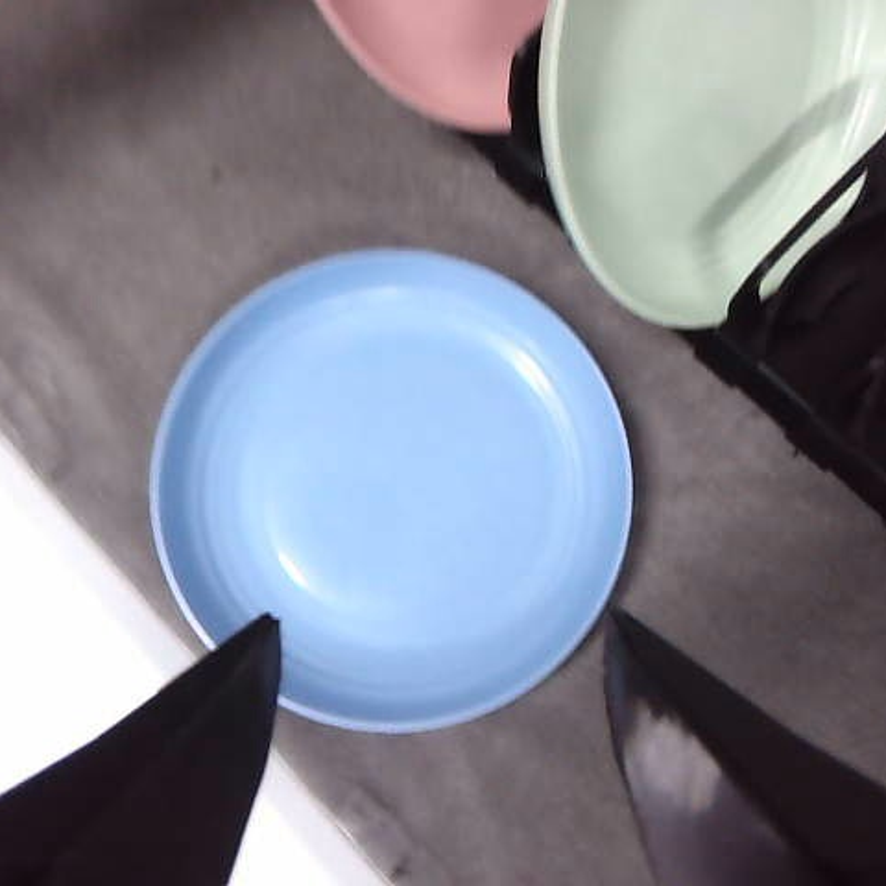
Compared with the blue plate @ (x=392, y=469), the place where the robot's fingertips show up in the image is lower.
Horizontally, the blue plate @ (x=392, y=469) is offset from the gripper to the left.
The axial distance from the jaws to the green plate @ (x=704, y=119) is 0.278 m.
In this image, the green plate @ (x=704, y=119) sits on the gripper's right.
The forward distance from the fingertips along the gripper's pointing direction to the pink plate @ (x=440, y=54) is 0.304 m.
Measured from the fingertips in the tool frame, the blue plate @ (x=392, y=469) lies 0.022 m left, 0.073 m down and 0.235 m forward.
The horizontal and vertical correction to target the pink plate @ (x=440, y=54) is 0.001 m left and 0.098 m up.
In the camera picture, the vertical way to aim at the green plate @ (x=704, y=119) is up.
